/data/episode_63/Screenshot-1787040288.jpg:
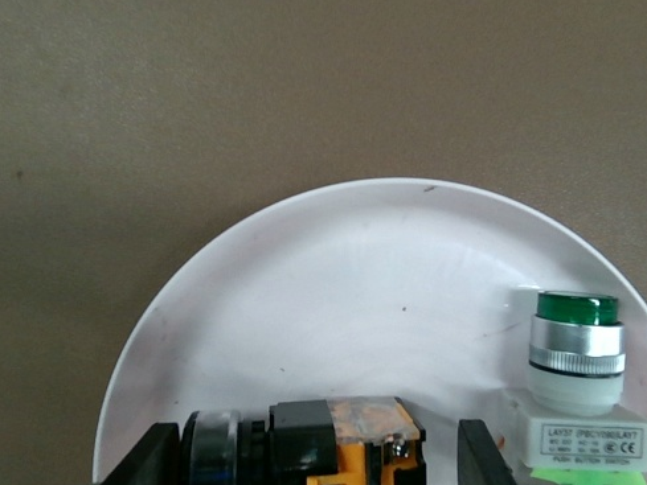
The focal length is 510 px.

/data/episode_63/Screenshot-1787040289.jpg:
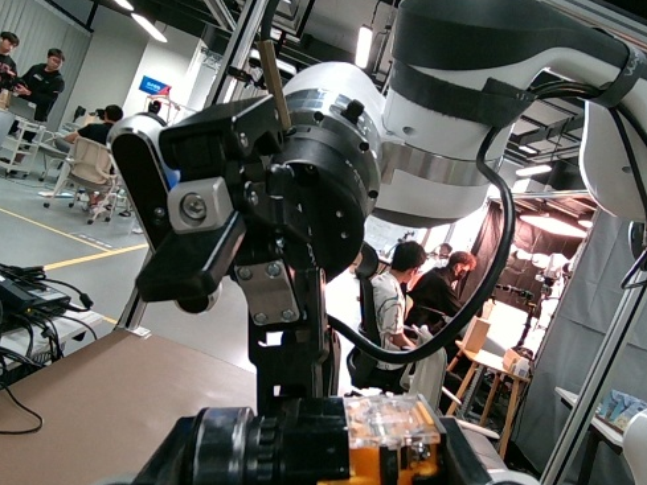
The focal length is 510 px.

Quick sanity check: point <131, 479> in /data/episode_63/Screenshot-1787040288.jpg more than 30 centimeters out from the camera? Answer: Nope.
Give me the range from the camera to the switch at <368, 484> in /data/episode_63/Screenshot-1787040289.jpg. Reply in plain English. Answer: That's 12.6 centimeters.
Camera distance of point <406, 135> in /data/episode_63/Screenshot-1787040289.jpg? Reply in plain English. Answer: It's about 35.8 centimeters away.
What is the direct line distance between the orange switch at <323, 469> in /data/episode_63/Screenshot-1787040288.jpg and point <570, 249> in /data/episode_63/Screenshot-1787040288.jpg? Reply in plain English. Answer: It comes to 9.8 centimeters.
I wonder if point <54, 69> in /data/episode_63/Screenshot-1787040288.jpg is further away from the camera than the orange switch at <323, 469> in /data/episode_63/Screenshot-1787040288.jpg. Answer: Yep.
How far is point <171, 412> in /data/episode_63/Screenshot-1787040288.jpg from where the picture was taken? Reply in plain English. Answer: 17.2 centimeters.
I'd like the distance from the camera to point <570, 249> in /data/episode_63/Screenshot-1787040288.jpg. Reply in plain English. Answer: The camera is 15.3 centimeters from point <570, 249> in /data/episode_63/Screenshot-1787040288.jpg.
